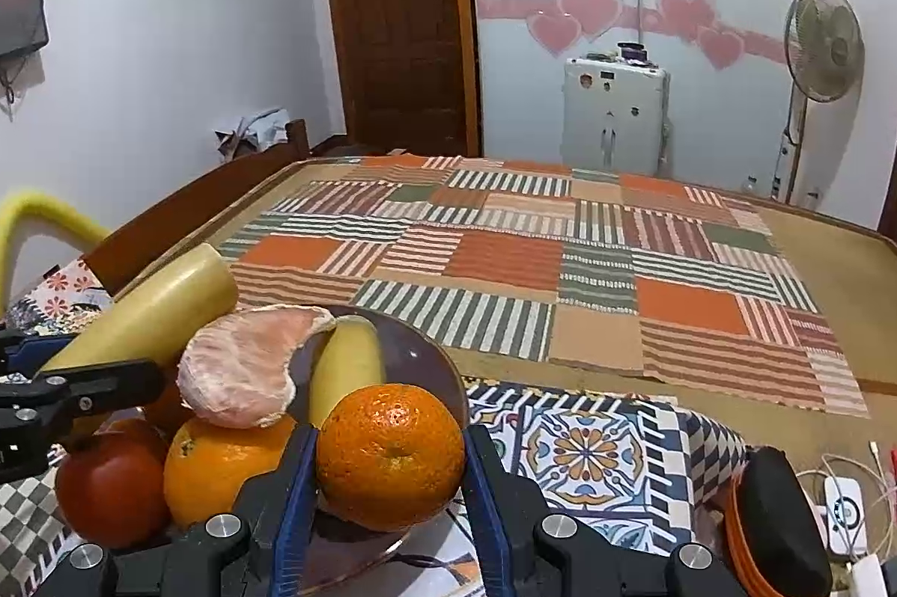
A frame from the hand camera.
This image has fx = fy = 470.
Operator: If the image is split into two equal columns numbered 0 and 1 from the right, which holds the red apple, column 0 or column 1?
a) column 0 b) column 1
Robot: b
Operator: Swinging the camera left or right would put the red apple farther from the centre of view. Which is it?
a) left b) right
Robot: b
